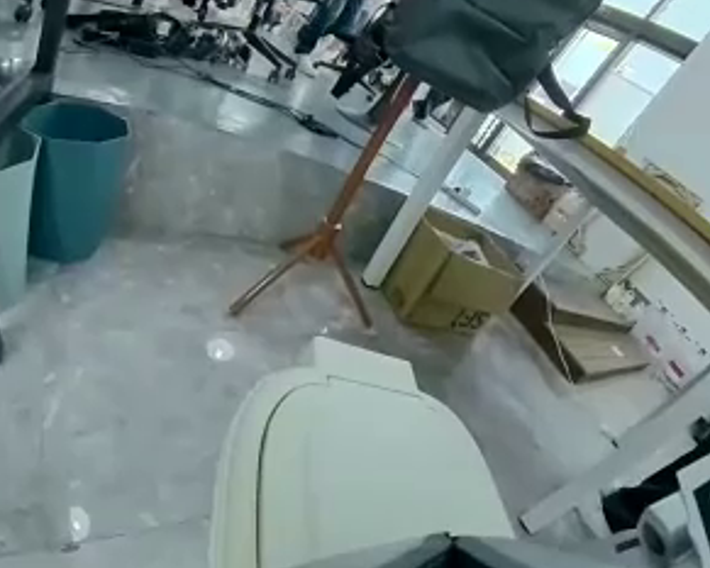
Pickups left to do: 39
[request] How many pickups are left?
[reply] 39 pickups
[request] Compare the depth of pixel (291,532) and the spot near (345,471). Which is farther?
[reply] The spot near (345,471)
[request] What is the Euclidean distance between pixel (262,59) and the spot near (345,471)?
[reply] 224.5 centimeters
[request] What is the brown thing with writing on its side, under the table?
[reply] a cardboard box
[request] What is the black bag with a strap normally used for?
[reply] carrying belongings
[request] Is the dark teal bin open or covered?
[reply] The dark teal bin is open at the top.
